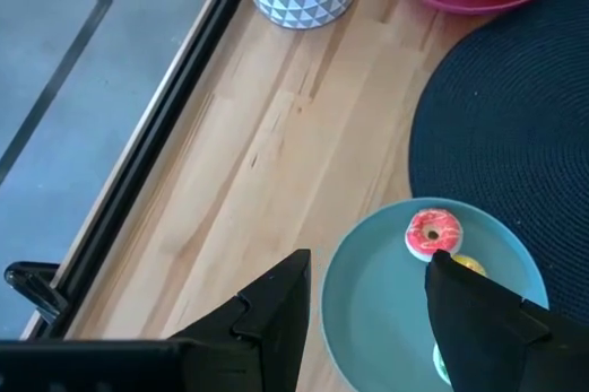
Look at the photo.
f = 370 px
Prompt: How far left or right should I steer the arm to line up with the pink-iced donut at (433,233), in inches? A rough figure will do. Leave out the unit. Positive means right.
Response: 3

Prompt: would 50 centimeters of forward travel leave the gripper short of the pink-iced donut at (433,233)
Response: no

